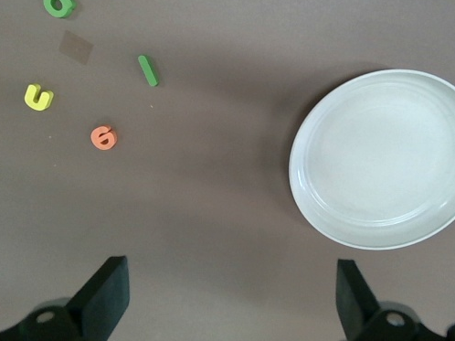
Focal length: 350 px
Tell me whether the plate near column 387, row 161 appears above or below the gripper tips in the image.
Above
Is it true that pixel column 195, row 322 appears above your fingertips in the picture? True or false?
False
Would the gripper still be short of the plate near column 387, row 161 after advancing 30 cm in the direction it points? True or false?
False
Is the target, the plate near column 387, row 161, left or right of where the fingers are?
Right
